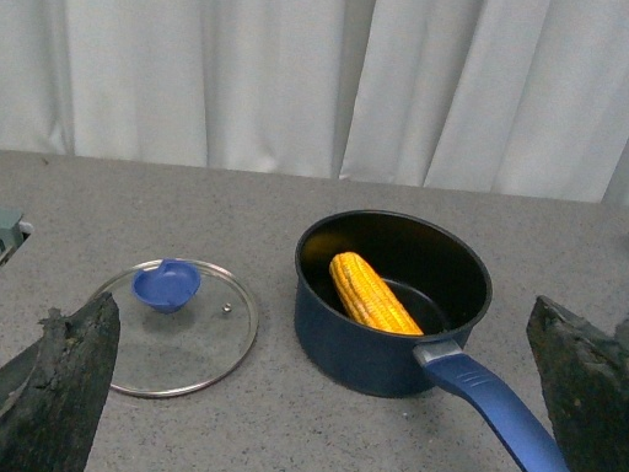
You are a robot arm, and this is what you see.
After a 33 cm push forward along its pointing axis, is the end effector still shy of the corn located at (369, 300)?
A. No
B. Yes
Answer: A.
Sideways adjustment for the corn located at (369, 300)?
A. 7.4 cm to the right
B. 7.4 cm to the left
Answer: A.
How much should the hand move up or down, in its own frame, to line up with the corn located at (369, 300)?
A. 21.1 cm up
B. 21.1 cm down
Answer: B.
